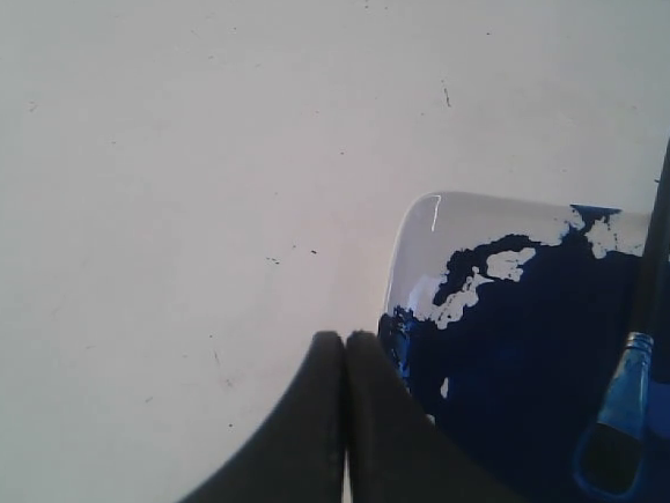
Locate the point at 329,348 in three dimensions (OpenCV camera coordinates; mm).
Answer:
(-1, 18, 109)

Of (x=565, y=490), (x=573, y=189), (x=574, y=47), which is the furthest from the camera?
(x=574, y=47)

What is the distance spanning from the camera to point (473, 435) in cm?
25.1

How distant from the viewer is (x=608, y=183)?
0.378 m

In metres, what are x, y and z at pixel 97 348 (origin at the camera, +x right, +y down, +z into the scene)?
(-0.115, 0.047, 0.281)

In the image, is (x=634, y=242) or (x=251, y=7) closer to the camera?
(x=634, y=242)

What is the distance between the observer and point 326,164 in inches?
15.32

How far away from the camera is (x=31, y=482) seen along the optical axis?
23.9 cm

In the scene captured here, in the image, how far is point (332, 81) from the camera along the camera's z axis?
1.555 feet

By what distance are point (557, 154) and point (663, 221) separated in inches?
3.57

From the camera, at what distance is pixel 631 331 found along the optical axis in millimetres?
289

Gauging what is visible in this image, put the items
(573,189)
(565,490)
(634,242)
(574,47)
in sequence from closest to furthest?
(565,490), (634,242), (573,189), (574,47)

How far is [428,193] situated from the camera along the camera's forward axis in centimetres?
36.8

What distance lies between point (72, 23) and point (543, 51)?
447 millimetres

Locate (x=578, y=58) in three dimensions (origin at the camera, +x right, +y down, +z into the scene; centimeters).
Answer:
(22.0, -17.5, 51.2)

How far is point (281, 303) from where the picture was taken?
0.301 metres

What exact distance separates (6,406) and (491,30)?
0.504m

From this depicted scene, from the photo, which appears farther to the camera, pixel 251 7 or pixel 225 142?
pixel 251 7

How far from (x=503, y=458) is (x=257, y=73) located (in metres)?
0.363

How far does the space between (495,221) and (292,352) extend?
14.9cm

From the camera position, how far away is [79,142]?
402mm

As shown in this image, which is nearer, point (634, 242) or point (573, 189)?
point (634, 242)

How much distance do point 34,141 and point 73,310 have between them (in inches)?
6.68
